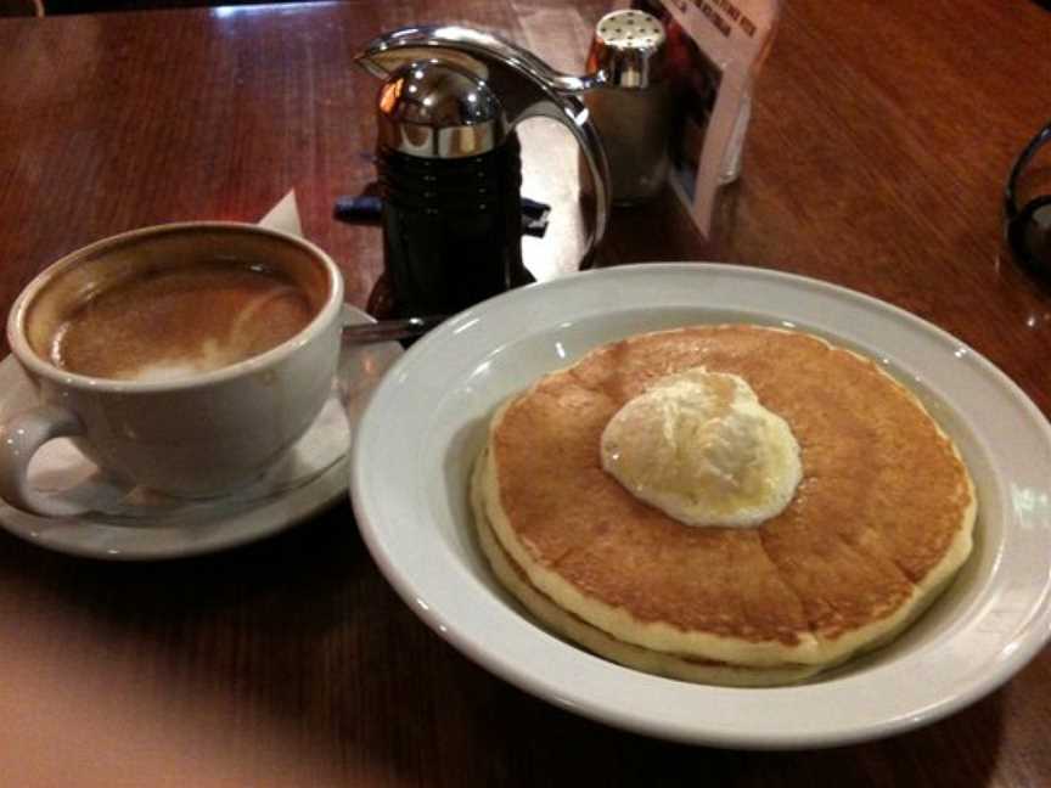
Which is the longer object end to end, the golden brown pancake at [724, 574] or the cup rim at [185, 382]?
golden brown pancake
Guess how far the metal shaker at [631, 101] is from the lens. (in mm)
771
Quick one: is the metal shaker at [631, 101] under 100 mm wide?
yes
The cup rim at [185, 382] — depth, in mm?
542
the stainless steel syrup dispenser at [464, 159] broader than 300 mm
no
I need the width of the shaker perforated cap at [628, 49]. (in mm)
39
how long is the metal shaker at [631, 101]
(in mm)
92
